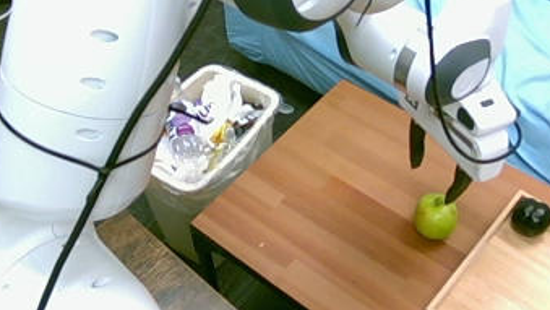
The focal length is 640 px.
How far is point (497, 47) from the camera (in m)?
0.79
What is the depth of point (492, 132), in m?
0.83
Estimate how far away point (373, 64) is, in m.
0.78
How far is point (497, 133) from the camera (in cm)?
83.9
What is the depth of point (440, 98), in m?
0.74
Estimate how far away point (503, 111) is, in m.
0.83
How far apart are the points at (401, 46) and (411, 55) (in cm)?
1.8
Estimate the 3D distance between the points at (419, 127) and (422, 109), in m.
0.04
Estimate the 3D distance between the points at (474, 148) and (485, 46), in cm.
16.4
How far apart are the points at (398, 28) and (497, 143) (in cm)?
21.4
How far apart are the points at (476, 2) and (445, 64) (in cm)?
8.9
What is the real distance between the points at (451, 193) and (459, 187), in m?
0.02
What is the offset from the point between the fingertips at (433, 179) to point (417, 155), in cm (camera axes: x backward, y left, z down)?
-1.0, 2.3, -3.7
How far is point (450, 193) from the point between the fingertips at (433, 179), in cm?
5.4
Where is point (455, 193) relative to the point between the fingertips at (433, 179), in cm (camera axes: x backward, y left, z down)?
4.7, -2.1, 1.7
